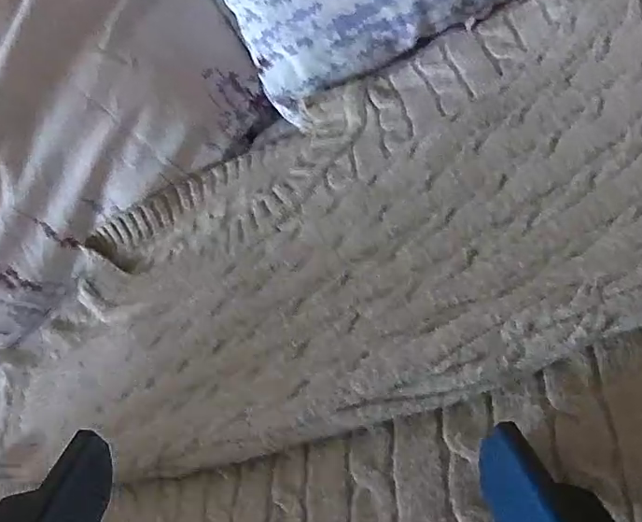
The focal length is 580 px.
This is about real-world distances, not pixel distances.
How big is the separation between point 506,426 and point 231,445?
10.7cm

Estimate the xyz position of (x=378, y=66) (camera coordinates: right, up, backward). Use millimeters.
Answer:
(28, 94, -267)

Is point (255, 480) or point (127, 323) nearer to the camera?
point (255, 480)

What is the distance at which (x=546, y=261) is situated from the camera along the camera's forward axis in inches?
5.68

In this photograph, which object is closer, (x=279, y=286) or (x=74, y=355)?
(x=279, y=286)

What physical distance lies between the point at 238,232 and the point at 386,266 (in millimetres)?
109

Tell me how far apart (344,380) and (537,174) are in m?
0.085

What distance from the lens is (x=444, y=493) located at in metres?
0.125

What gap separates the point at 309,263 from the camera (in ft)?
0.720

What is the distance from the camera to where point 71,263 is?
1.223 ft

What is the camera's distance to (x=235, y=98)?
316 millimetres

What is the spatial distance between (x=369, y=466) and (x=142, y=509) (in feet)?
0.343

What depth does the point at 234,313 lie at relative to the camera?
0.235m

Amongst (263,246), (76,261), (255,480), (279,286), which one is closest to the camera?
(255,480)

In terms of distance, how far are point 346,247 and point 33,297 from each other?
28.5 centimetres

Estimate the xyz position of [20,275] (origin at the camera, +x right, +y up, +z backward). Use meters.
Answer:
(-0.212, -0.009, -0.368)

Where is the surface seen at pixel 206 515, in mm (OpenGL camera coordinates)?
(-37, -84, -173)

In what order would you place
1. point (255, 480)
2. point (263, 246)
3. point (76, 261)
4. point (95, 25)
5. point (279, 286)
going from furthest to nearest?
point (76, 261) → point (95, 25) → point (263, 246) → point (279, 286) → point (255, 480)

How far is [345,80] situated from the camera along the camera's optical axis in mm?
274

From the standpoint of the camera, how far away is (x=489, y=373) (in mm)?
137

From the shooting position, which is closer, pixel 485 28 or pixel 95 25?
pixel 485 28

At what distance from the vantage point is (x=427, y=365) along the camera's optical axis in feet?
0.497

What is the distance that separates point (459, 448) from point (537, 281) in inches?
1.87
